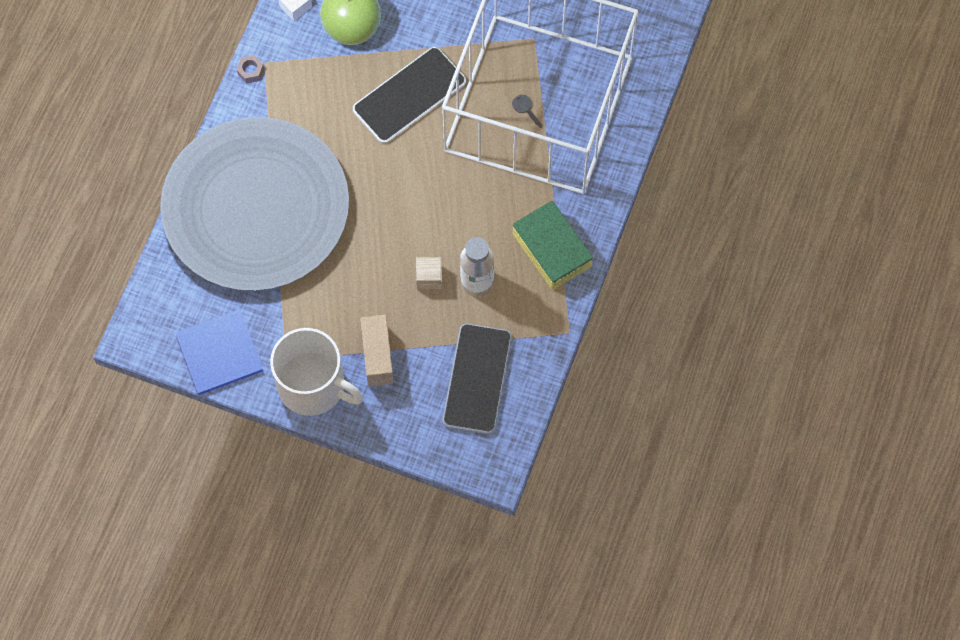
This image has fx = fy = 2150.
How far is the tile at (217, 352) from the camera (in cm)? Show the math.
True span ≈ 8.9 cm
Opposite edges: (187, 364), (251, 339)
Span in pixels = √((251 - 187)² + (364 - 339)²) = 69 px
Distance from the camera = focal length · true span / span in pixels = 2150 · 8.9 / 69 = 277.3 cm
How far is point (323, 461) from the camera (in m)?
3.42
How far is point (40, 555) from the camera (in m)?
3.37
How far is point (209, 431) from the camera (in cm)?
343.6
